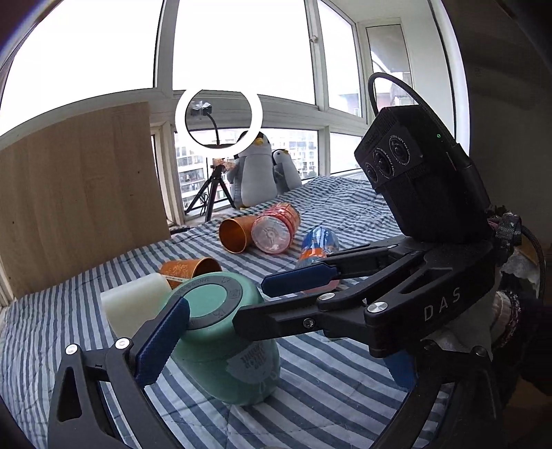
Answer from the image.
### Camera distance of the point at (148, 268) (mm)? Answer in a sentence.
That's 388 mm.

### Camera distance of the point at (367, 98) (mm)? Answer in a sentence.
That's 1416 mm.

### Camera distance of the point at (243, 314) (mm)? Answer in a sentence.
That's 101 mm.

### Camera distance of the point at (177, 387) (mm)? Answer in a sentence.
That's 164 mm.

